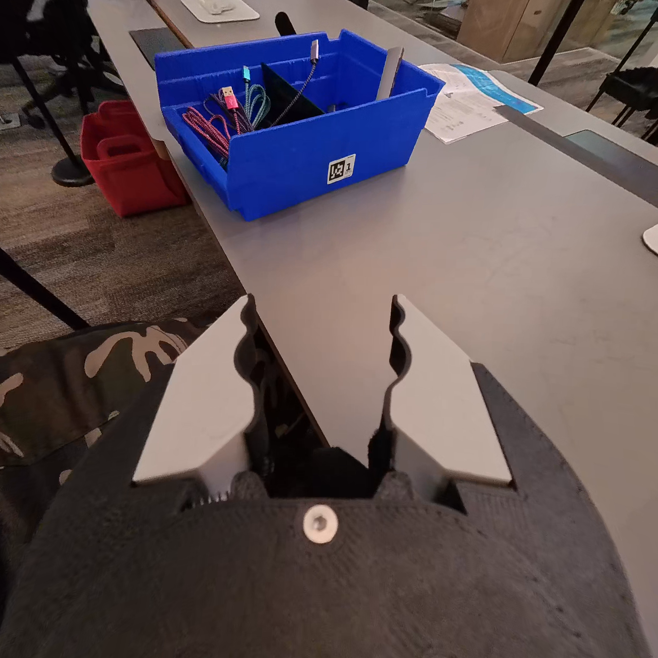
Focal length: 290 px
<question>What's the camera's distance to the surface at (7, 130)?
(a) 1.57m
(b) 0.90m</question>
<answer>(a) 1.57m</answer>
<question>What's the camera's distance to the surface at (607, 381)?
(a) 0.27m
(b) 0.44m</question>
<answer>(a) 0.27m</answer>
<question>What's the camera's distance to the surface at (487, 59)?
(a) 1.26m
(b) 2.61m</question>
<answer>(b) 2.61m</answer>
